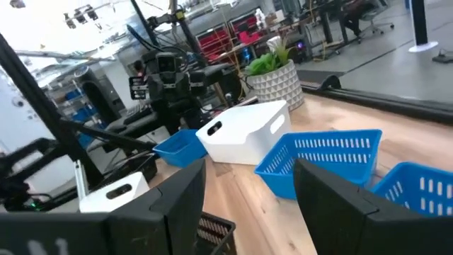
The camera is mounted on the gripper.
### Do we move right or left to line up with the black basket located at (216, 227)?
left

### Check the distance from my fingertips to the blue basket located at (342, 151).
296 mm

### For this image, determine the depth of the black basket located at (216, 227).
293 mm

